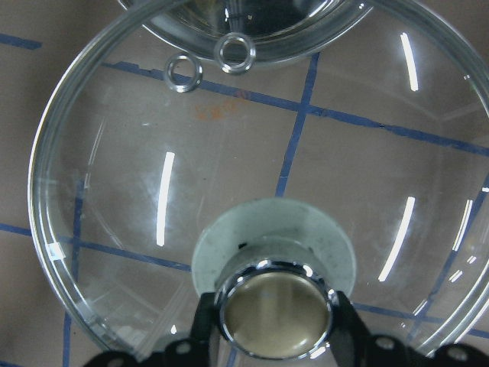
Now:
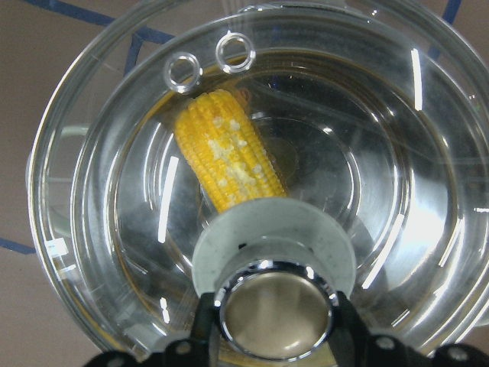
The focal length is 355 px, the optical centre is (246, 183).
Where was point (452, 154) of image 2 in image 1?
out of view
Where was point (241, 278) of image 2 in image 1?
moved
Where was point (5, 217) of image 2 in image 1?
[13, 13]
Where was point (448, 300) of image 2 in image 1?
out of view
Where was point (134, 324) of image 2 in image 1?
out of view
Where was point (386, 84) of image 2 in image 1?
out of view
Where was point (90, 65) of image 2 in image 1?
moved
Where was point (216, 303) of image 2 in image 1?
moved
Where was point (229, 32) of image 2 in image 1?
out of view
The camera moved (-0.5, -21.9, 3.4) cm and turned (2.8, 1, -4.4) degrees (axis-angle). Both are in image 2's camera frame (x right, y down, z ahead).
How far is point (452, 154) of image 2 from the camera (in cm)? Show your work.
Same point in image 1: out of view, so can't triangulate
Estimated depth ≈ 19.5 cm
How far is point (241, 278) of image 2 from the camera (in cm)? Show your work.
Same point in image 1: it moved, so can't triangulate
Estimated depth ≈ 12.8 cm
